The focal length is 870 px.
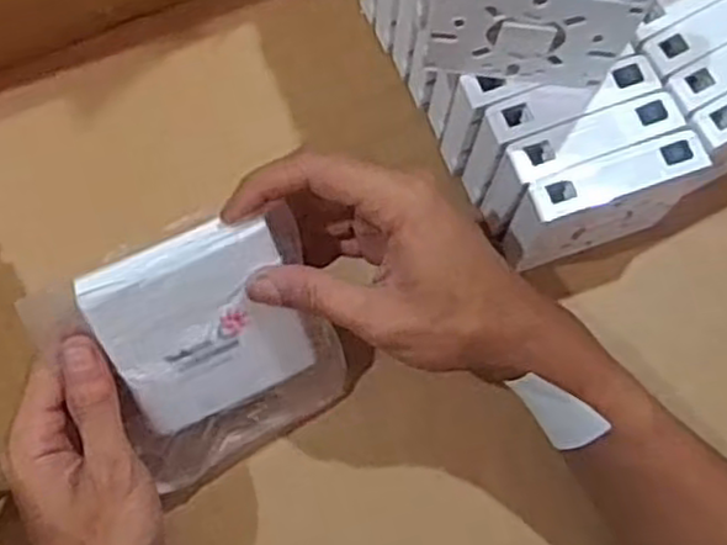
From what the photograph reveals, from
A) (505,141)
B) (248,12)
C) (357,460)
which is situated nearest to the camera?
(505,141)

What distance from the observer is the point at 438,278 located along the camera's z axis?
0.361 m

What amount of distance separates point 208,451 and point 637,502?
0.659 feet

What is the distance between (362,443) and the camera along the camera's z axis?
0.459 m

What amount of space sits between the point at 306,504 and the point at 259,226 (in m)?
0.156

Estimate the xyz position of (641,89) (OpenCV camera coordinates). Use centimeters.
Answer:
(13.4, -8.8, 41.8)

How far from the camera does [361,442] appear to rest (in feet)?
1.506

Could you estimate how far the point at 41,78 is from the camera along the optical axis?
510 mm

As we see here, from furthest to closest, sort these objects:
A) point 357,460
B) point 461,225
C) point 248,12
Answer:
point 248,12, point 357,460, point 461,225

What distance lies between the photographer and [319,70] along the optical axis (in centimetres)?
51.2

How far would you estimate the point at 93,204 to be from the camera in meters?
0.493

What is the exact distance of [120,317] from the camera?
14.31 inches

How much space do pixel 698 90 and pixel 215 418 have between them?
282 mm

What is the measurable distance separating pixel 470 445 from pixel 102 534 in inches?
7.53

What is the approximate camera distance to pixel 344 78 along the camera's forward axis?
1.678ft

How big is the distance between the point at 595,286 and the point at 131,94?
290 mm

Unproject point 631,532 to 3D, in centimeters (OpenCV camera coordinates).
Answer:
(12.2, 11.8, 40.0)

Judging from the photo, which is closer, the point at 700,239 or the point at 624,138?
the point at 624,138

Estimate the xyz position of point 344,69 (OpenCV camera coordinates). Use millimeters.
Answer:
(-11, -121, 513)

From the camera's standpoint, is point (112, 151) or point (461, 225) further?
point (112, 151)

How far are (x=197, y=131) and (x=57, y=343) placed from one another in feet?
0.583

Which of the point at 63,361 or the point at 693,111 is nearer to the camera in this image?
the point at 63,361

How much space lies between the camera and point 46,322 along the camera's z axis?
1.220ft
